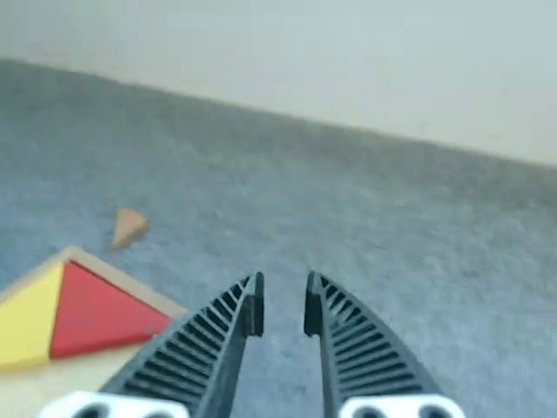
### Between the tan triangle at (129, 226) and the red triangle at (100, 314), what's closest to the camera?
The red triangle.

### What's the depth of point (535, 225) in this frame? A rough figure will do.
355 millimetres.

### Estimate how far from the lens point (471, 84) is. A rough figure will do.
417 millimetres.

